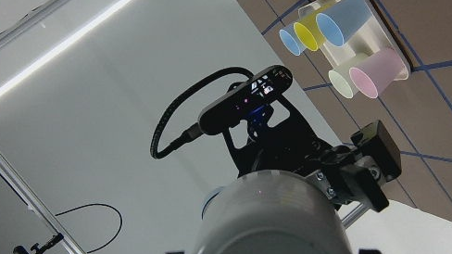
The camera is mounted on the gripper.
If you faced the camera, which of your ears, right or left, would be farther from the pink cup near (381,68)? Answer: Right.
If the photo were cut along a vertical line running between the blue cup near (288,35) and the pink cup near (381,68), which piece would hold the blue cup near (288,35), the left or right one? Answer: Left.
